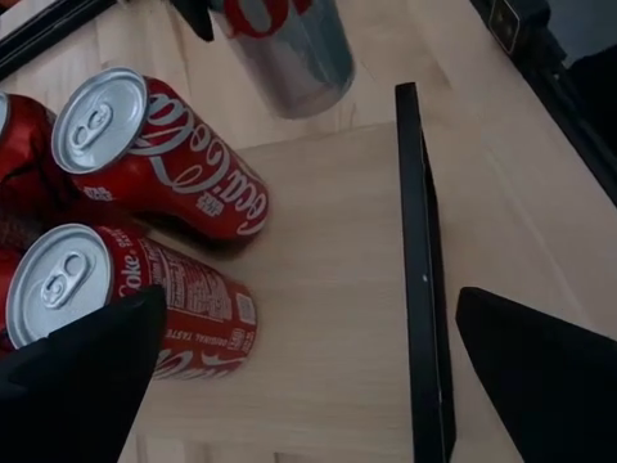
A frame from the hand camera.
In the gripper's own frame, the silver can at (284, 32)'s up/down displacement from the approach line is 0.080 meters up.
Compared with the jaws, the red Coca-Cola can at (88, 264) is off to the left.
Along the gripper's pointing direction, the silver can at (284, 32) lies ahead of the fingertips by 0.138 meters.
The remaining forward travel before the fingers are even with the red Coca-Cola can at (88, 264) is 0.046 meters.
